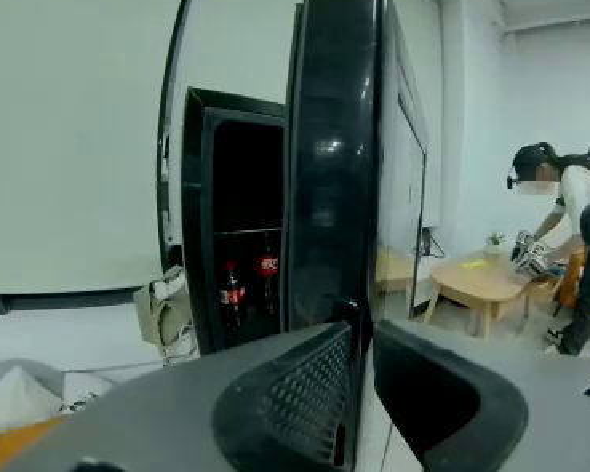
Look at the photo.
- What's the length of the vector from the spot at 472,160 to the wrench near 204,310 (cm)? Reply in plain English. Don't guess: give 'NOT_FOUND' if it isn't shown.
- NOT_FOUND
- Depth comparison between the fridge near 243,276 and the spot at 368,239: which is farther? Reply in plain English. Don't guess: give 'NOT_FOUND' if it isn't shown.
- The farther one is the fridge near 243,276.
